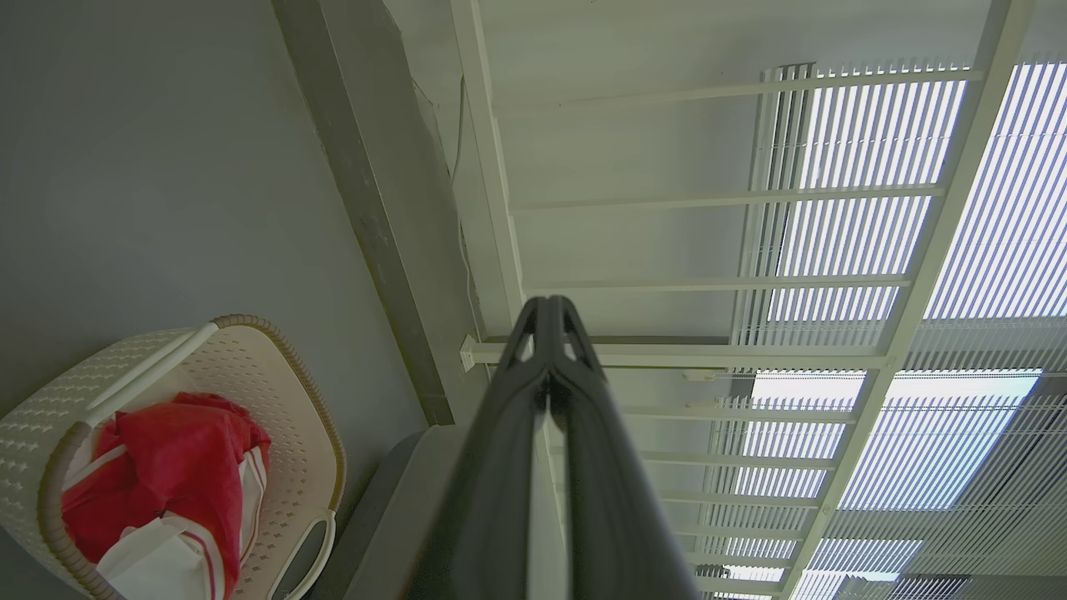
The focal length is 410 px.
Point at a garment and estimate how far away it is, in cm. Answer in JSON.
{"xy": [179, 448], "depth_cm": 37.5}
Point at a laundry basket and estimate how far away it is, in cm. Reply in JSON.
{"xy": [231, 359], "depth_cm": 42.8}
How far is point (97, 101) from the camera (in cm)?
36.6
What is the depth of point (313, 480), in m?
0.487
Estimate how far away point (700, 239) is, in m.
0.951
